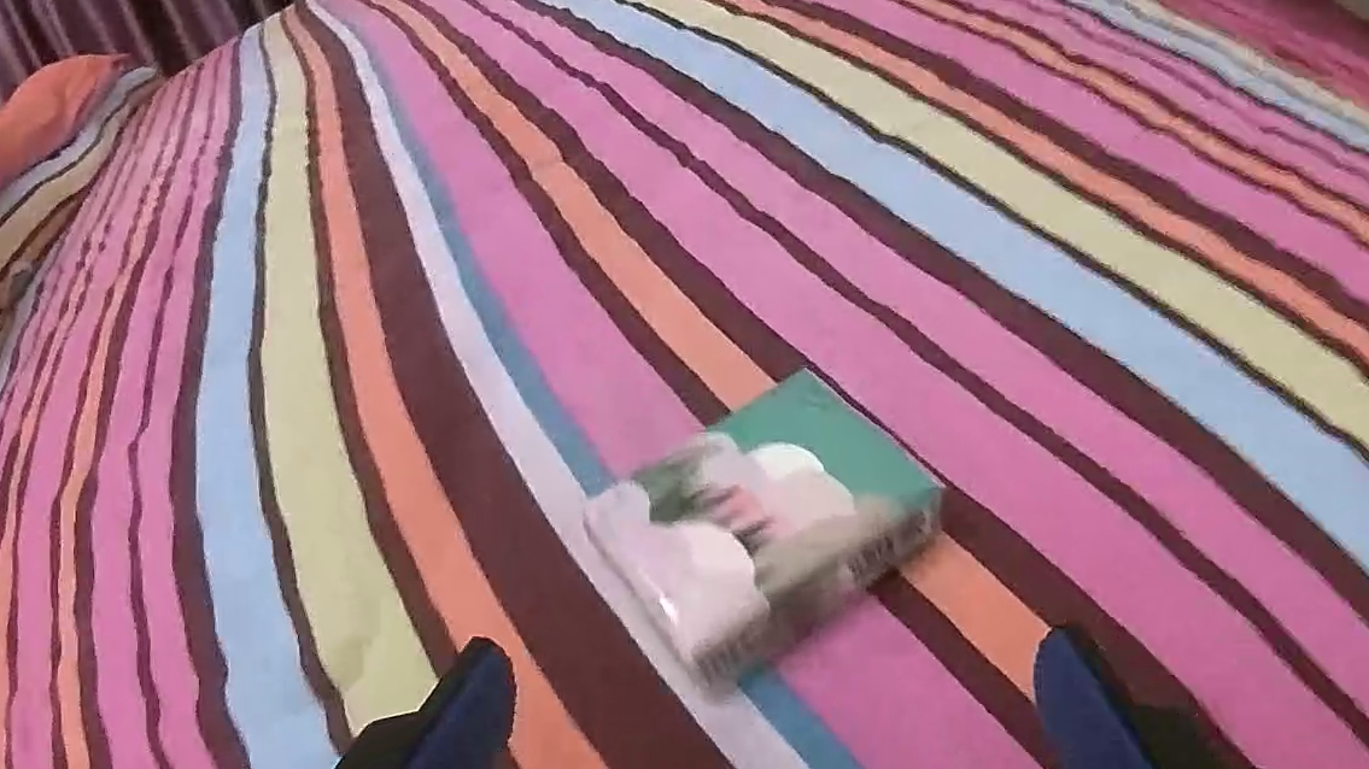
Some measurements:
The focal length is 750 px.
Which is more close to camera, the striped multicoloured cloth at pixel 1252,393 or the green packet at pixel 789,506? green packet
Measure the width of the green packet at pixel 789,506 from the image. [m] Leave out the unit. 0.068
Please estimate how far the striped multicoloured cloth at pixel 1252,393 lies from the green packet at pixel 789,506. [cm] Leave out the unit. 15.1
